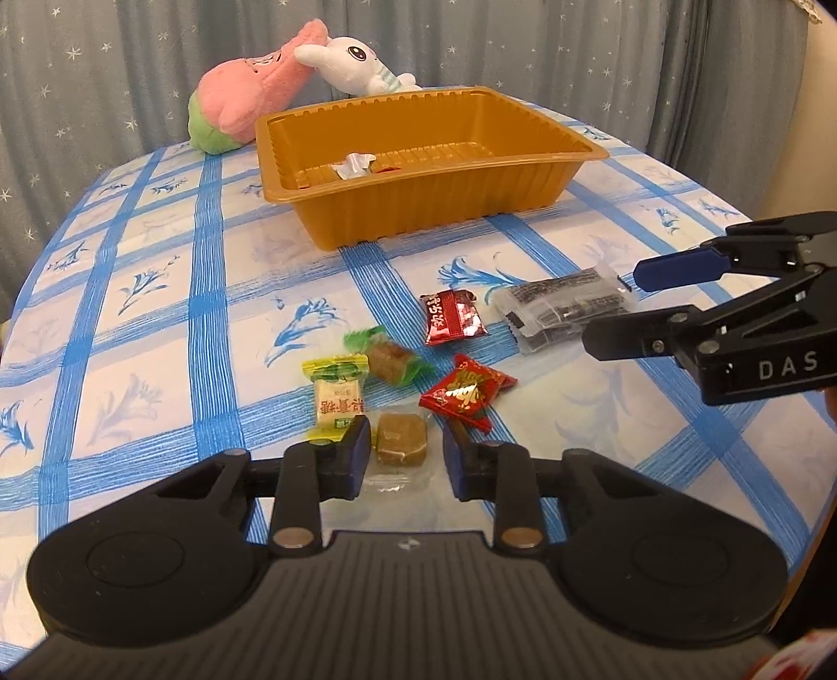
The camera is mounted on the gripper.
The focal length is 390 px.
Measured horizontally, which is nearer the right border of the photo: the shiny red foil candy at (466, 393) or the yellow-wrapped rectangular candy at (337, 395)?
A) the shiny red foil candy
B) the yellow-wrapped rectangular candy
A) the shiny red foil candy
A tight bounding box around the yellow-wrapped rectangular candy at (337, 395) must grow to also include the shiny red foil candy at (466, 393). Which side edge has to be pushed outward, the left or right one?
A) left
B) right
B) right
